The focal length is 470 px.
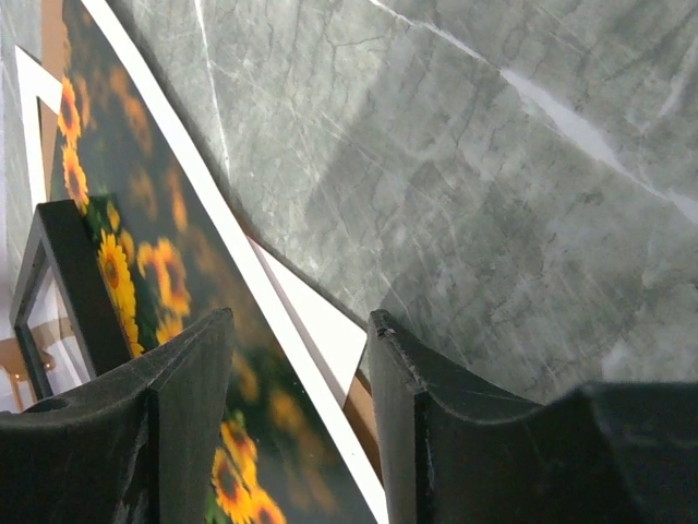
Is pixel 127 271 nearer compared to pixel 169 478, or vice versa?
pixel 169 478

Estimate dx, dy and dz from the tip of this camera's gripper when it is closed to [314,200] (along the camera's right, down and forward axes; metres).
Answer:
(0.003, -0.039, 0.014)

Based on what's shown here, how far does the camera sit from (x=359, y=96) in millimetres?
140

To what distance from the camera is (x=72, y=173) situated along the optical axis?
32.5cm

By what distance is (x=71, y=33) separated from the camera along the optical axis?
27.3 centimetres

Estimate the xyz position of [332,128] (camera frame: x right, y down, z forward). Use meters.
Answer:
(-0.006, -0.042, 0.150)

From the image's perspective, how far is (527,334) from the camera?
120 millimetres

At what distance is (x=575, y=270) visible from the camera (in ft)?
0.358

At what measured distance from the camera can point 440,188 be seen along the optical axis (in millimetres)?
128

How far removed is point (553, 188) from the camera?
0.355 feet

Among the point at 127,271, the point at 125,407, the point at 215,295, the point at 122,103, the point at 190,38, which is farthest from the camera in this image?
the point at 127,271

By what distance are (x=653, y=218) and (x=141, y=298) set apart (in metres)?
0.271

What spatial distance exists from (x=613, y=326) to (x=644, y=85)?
4.9 cm

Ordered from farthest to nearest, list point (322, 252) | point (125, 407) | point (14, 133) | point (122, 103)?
point (14, 133), point (122, 103), point (322, 252), point (125, 407)

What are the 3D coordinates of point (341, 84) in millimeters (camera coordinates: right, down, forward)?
(-2, -54, 143)

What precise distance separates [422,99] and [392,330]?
0.199 feet

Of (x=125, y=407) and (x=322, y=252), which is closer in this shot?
(x=125, y=407)

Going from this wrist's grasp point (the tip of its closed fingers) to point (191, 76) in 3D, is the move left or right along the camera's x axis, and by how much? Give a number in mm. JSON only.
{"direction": "left", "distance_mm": 53}

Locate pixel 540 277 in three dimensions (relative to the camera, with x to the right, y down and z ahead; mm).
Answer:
(45, 4, 115)

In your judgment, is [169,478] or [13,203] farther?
[13,203]

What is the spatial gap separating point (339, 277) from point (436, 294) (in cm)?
3.9

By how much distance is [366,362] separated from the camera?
16.2 cm

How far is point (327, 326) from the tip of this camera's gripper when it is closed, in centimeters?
2.5

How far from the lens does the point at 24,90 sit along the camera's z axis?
0.376 meters

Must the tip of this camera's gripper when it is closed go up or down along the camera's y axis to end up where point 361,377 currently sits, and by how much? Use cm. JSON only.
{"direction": "down", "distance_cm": 2.2}

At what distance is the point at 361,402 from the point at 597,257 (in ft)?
0.305

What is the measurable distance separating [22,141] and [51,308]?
0.160m
